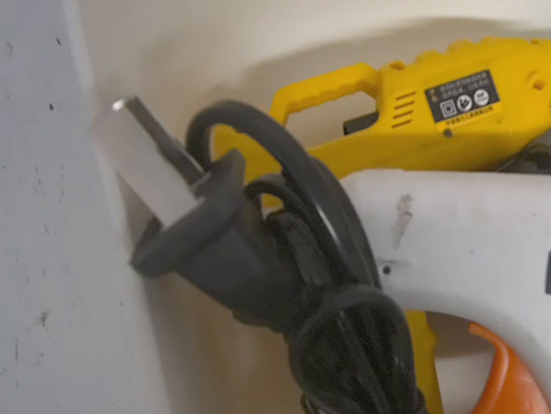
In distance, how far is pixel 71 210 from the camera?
170mm

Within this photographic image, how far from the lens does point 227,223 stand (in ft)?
0.270

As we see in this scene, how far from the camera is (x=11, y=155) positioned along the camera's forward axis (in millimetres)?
175

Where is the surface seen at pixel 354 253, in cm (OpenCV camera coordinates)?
(1.5, 0.8, 9.0)

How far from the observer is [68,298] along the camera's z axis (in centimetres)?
16.5

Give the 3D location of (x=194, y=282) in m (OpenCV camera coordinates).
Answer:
(-0.012, 0.012, 0.088)

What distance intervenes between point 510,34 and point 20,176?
14.9cm

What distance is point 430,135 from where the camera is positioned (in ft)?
0.384

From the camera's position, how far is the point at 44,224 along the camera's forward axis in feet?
0.558

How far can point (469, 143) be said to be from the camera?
0.386 ft

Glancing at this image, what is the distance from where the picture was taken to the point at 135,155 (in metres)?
0.087

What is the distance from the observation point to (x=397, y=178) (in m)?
0.096

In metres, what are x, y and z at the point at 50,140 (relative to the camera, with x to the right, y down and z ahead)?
(-0.066, -0.017, 0.175)

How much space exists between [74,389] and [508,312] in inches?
5.07
